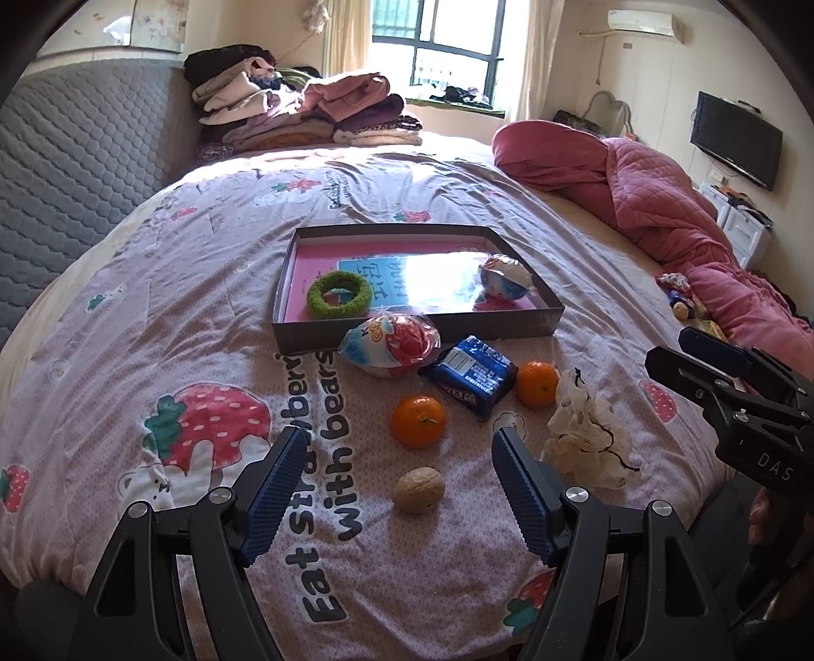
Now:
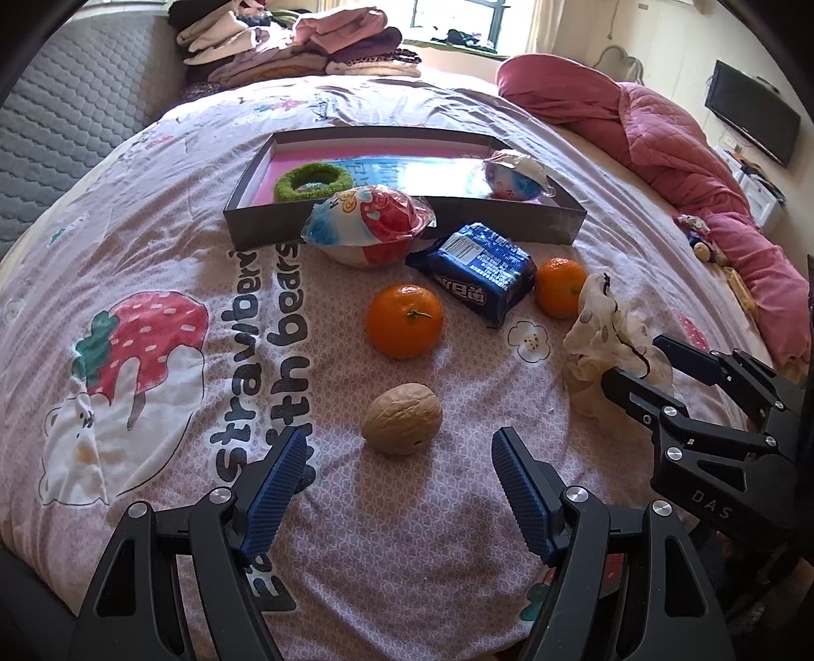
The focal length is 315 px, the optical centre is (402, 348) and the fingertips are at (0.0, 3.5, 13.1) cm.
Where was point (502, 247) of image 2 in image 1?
[490, 357]
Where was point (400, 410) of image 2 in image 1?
[418, 486]
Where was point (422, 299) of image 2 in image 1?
[431, 408]
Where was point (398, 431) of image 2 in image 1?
[416, 499]
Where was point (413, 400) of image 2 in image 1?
[426, 479]
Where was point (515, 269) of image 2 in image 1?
[499, 376]
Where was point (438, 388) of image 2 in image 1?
[442, 467]
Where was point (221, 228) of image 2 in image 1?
[263, 328]
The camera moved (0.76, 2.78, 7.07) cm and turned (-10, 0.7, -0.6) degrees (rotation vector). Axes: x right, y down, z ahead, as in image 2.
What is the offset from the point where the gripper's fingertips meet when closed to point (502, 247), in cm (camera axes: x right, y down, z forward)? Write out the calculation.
Same point in image 1: (490, 357)
Lens distortion: too large to triangulate
Depth ≈ 18.7 cm
Right of the camera ≈ 6.4 cm
Down from the camera ≈ -6.5 cm
From the fingertips = (right, down, depth) − fingertips = (6.4, -6.5, 18.7) − (0.0, 3.5, 13.1) = (6.4, -10.0, 5.6) cm
Between the fingers? no
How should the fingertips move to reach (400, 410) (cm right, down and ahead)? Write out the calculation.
Same point in image 1: (418, 486)
Lens distortion: too large to triangulate
Depth ≈ 12.1 cm
Right of the camera = (x − centre x) × depth / focal length = (400 − 402) × 12.1 / 315 = -0.1 cm
Down from the camera = (y − centre y) × depth / focal length = (410 − 348) × 12.1 / 315 = 2.4 cm
From the fingertips = (right, down, depth) − fingertips = (-0.1, 2.4, 12.1) − (0.0, 3.5, 13.1) = (-0.1, -1.1, -1.0) cm
Between the fingers? maybe
